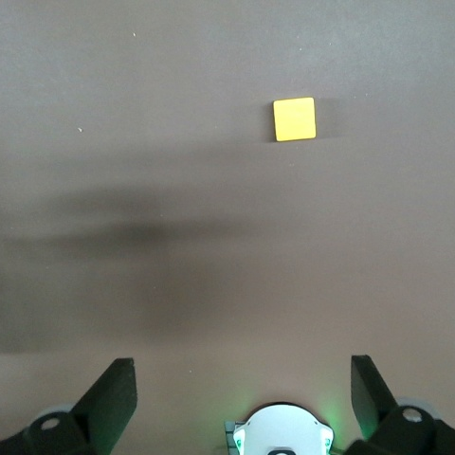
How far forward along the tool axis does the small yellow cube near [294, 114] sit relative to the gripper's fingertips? 12.8 inches
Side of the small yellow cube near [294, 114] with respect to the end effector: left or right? right
